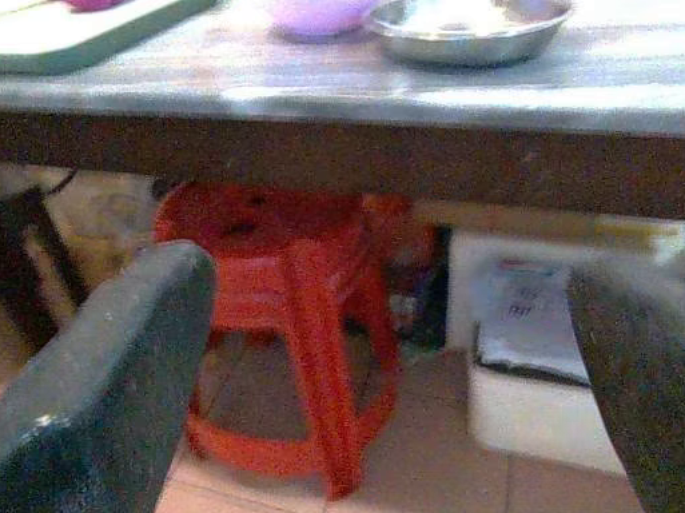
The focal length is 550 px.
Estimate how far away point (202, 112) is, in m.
0.415
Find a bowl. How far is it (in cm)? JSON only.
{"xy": [534, 12], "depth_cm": 43.6}
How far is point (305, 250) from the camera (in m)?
0.668
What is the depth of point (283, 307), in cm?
69.4
